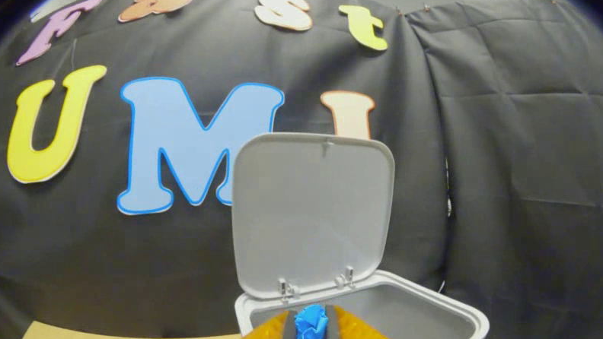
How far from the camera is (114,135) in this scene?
0.405 m

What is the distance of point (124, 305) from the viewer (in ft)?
1.245

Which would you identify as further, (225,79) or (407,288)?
(225,79)

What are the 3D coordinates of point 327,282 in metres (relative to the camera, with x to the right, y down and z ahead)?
(0.030, 0.151, 0.259)

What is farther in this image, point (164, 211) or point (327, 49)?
point (327, 49)

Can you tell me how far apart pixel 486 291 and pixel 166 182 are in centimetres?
100.2

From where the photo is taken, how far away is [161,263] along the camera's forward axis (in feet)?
1.427

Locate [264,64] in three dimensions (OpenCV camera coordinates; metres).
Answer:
(-0.092, -0.305, 0.559)

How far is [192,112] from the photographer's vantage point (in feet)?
1.579

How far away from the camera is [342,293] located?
254mm

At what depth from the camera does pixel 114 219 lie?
1.303ft

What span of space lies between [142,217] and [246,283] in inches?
13.51

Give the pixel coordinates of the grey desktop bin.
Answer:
(429,328)

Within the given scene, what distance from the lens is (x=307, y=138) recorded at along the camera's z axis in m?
0.241

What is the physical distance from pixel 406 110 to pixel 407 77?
0.501 ft

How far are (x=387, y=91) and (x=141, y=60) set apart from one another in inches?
27.68

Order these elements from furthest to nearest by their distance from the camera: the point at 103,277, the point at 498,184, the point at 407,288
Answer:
the point at 498,184
the point at 103,277
the point at 407,288

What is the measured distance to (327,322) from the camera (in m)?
0.094
